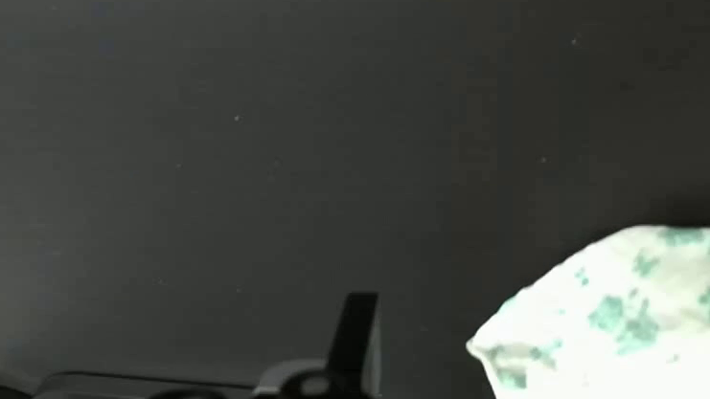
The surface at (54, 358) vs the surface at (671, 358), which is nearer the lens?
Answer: the surface at (671, 358)
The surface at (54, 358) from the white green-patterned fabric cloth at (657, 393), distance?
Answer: 13.0 inches
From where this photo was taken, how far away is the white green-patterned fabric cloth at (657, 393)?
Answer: 8.7 inches
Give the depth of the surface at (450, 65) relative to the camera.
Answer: 8.2 inches
